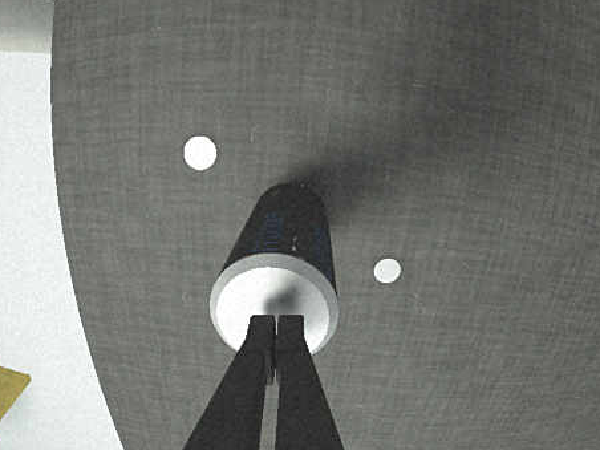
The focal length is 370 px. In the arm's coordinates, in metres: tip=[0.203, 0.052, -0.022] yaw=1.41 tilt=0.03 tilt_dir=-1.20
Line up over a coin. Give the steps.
Coin: at (386, 270)
Going straight down, the gripper lands at: (279, 321)
Gap right in the image ≈ 0.070 m
Gap up in the image ≈ -0.040 m, after correcting for the viewing angle (in raw pixels, the point is above the landing spot)
Image right, in the arm's axes = (cos(yaw), sin(yaw)) = (cos(1.41), sin(1.41)) = (0.160, 0.987)
Image up, in the arm's axes = (-sin(yaw), cos(yaw)) = (-0.987, 0.160)
Move = gap right × image right + gap up × image up = 0.070 × (0.160, 0.987) + (-0.040) × (-0.987, 0.160) = (0.051, 0.063) m
Target = tip + move = (0.203, 0.052) + (0.051, 0.063) = (0.254, 0.115) m
Length of the move = √(0.051² + 0.063²) = 0.081 m
Lined up before the move (within 0.02 m)? 0.081 ≥ 0.02, so no
